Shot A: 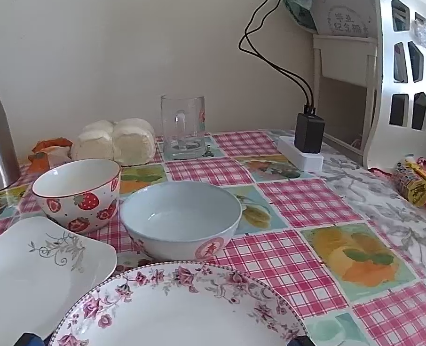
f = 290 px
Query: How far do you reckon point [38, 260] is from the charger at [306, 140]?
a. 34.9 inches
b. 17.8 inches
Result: b
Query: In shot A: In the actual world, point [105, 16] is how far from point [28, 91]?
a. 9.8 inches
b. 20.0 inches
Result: a
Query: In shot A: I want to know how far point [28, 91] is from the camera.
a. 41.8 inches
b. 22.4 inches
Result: b
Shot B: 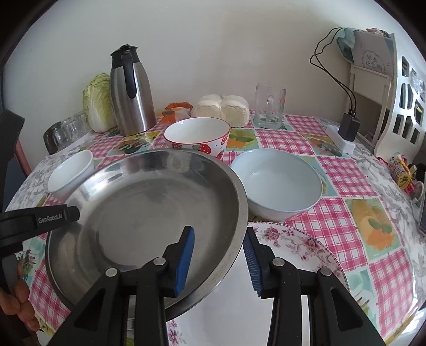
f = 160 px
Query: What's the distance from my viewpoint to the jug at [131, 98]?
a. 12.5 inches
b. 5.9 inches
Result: a
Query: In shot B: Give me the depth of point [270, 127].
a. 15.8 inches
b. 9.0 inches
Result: a
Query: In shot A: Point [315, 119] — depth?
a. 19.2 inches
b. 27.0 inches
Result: a
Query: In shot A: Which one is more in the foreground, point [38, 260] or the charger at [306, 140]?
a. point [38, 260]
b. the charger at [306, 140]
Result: a
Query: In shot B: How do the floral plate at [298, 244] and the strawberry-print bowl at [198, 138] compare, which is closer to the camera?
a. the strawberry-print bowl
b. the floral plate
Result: b
